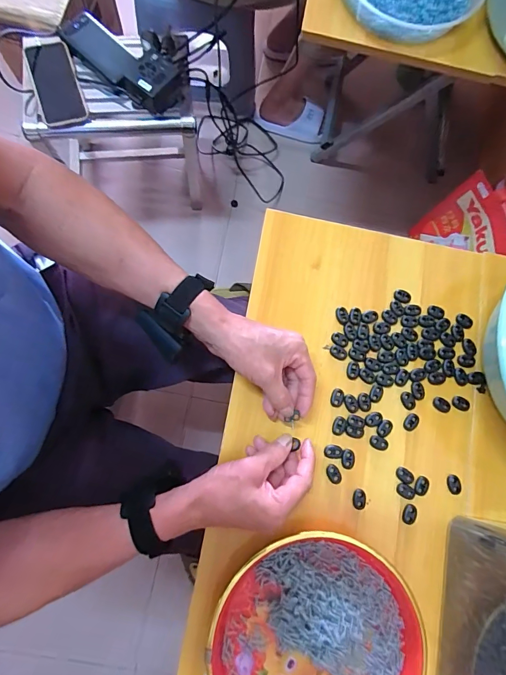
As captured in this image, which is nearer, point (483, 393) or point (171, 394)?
point (483, 393)

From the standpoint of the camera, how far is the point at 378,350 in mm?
457

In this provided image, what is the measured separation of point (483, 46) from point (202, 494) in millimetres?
696

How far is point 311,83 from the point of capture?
1.001m

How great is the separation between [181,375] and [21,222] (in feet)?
0.808

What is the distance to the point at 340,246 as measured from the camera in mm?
474

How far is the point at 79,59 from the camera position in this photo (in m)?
0.629

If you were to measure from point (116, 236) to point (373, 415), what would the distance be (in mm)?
342

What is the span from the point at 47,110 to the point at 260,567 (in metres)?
0.752

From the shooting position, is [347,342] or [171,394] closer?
[347,342]

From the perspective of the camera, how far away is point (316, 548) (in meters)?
0.407

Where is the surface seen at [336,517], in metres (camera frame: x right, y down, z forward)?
(0.095, 0.204, 0.422)

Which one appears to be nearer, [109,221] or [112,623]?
[109,221]

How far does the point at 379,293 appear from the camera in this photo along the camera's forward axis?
18.48 inches

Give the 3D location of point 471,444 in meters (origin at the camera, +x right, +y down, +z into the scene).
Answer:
(0.261, 0.127, 0.447)

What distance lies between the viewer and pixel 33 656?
74.8 centimetres

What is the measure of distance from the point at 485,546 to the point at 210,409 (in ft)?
1.972

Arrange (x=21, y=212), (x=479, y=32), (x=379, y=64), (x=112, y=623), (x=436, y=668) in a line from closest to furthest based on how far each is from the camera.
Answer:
1. (x=21, y=212)
2. (x=436, y=668)
3. (x=479, y=32)
4. (x=112, y=623)
5. (x=379, y=64)

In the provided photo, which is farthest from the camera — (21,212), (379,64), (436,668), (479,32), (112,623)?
(379,64)

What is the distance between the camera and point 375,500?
0.429 meters

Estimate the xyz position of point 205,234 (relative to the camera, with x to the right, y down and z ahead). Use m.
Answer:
(-0.123, -0.263, 0.957)

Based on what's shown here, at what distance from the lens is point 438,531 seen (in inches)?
16.88

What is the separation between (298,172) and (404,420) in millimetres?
804
